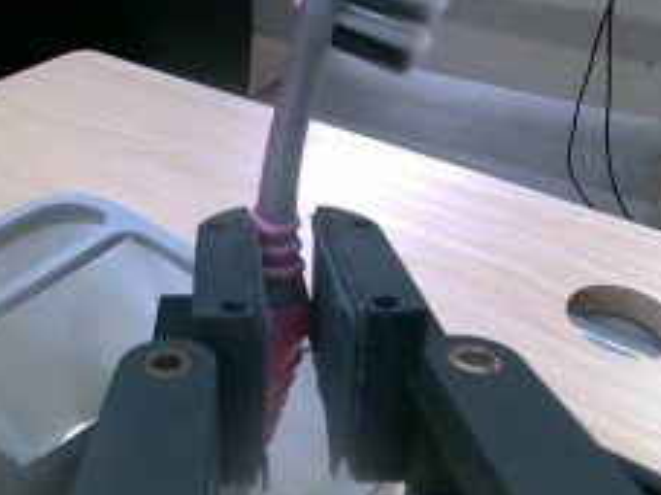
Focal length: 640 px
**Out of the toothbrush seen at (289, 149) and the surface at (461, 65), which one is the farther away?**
That's the surface at (461, 65).

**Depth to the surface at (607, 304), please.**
Depth: 36.0 cm.

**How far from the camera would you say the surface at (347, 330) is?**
About 8.2 cm from the camera.

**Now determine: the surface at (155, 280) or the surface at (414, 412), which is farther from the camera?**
The surface at (155, 280), it's more distant.

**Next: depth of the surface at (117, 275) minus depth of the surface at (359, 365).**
It's 13.6 cm deeper.

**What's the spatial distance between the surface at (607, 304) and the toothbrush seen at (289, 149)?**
That's roughly 30.9 cm.

